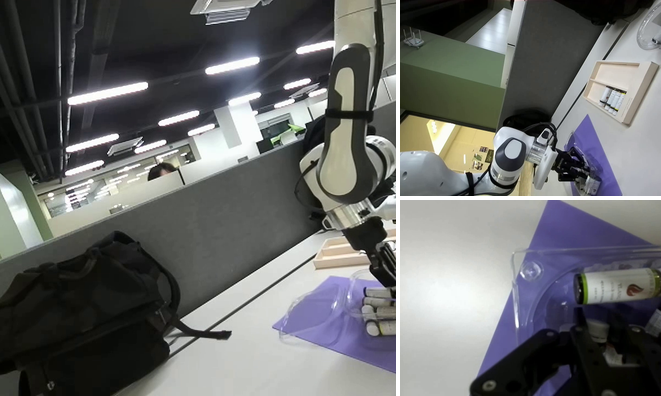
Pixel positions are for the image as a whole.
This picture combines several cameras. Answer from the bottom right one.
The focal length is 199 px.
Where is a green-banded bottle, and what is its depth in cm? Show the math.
Pixel: (619, 286)
Edges: (626, 269), (629, 300)
Apparent size = sqrt((629 - 626)^2 + (300 - 269)^2) = 31 px
Real size: about 2.4 cm
Distance = focal length * real size / apparent size = 199 * 2.4 / 31 = 15.4 cm
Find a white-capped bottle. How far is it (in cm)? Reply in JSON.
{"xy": [598, 331], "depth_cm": 14.7}
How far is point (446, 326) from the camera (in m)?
0.185
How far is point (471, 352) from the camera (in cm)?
19.0
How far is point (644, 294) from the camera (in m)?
0.151
